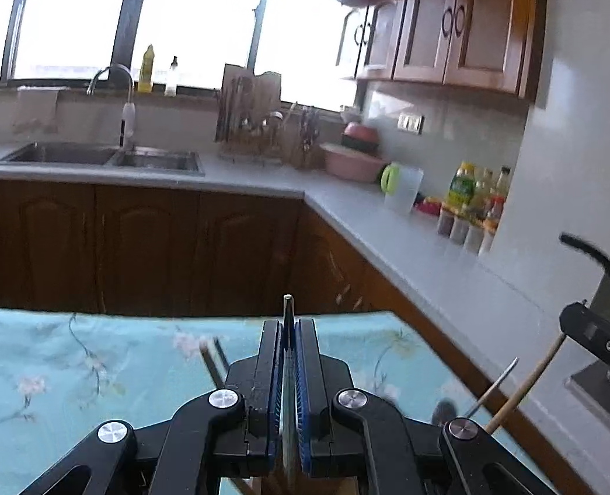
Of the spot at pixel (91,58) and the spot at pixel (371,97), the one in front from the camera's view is the spot at pixel (91,58).
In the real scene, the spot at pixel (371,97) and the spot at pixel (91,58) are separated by 1.519 m, point to point.
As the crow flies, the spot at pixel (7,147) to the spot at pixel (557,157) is 1.945 m.
